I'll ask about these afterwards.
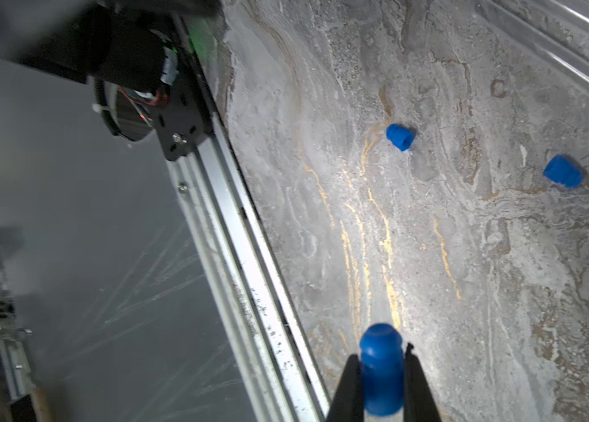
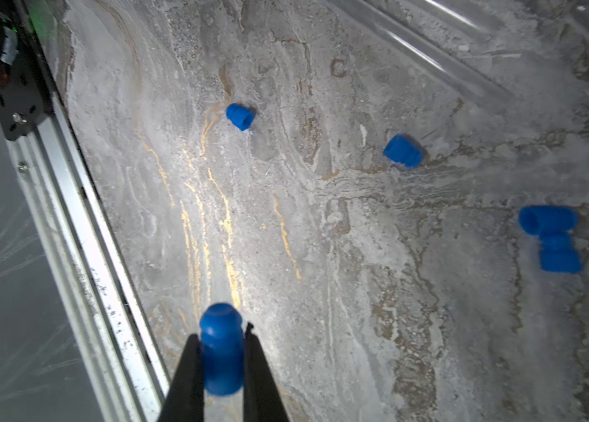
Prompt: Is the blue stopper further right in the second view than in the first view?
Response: no

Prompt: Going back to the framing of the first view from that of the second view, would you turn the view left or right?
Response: left

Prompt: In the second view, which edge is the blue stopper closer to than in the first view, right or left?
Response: left

